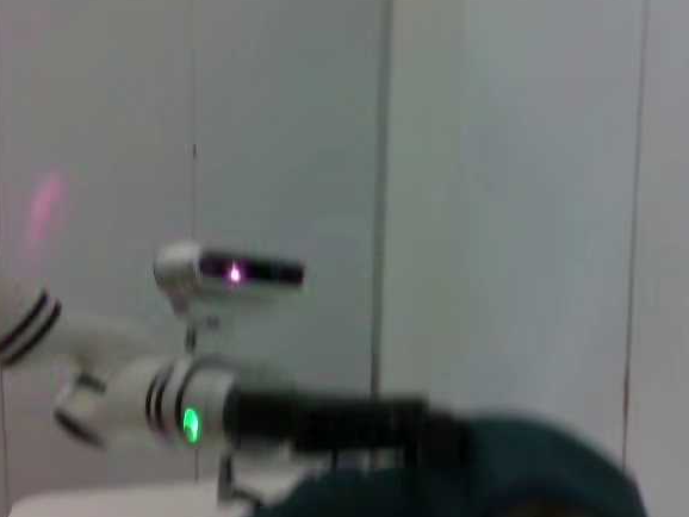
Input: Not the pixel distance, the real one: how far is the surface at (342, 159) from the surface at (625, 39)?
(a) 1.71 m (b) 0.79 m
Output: (b)
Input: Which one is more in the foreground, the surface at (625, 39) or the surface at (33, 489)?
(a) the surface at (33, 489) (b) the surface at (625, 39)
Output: (b)
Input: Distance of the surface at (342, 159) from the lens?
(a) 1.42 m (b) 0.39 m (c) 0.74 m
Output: (a)
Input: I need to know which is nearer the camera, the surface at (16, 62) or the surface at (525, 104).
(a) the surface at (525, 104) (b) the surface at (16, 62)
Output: (a)
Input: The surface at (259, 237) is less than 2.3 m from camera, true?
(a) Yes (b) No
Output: (a)
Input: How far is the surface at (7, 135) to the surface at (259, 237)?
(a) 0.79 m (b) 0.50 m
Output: (b)
